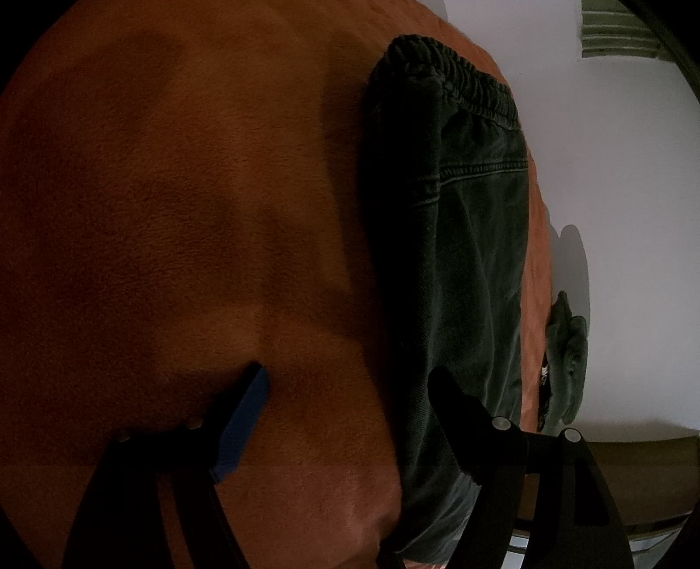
Q1. Of the two, the spot at (554, 247) and the spot at (536, 121), which one is farther back?
A1. The spot at (554, 247)

Q2. What's the range from the camera to the spot at (579, 308)?
A2. Around 77.7 cm

Q3. Would you say the spot at (557, 254) or the spot at (553, 332) is farther from the camera?
A3. The spot at (557, 254)

Q4. distance from the spot at (579, 308) to the spot at (553, 332)?
A4. Around 38.1 cm

Q5. Please give distance of the spot at (536, 121) from the spot at (554, 247).
A5. Around 47.3 cm

Q6. Not the pixel distance, the real one: how far is the spot at (561, 330) from the spot at (557, 254)?
A6. Around 34.5 cm

Q7. What's the range from the camera to the spot at (554, 391)?
A7. Around 58.8 cm

Q8. What's the distance to the spot at (561, 330) from the camera position?
A8. Around 60.8 cm

